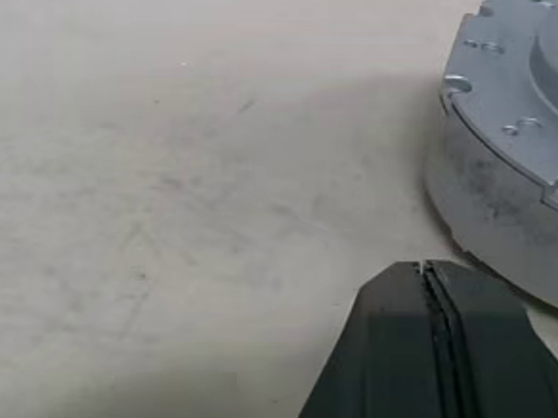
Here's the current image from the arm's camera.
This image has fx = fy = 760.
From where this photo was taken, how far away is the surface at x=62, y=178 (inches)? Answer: 6.5 inches
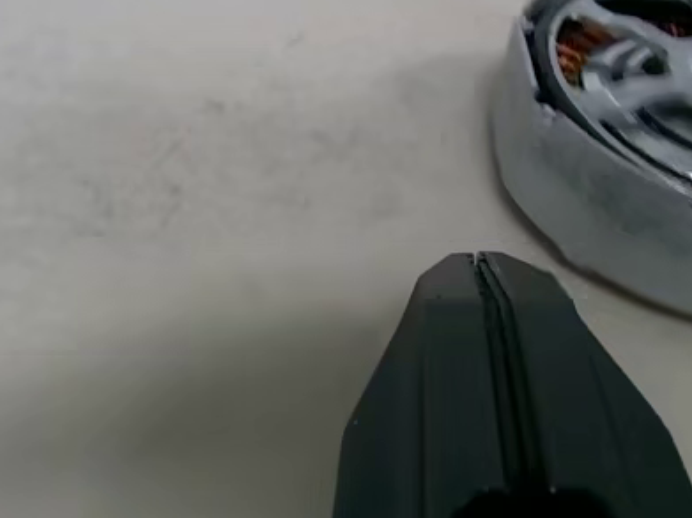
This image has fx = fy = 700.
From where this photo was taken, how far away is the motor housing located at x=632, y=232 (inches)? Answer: 4.7 inches
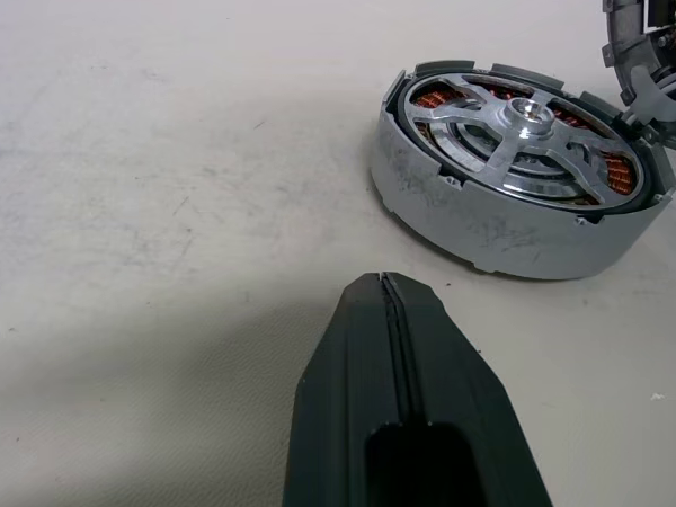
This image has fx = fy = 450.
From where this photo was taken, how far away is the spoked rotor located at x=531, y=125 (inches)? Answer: 5.3 inches
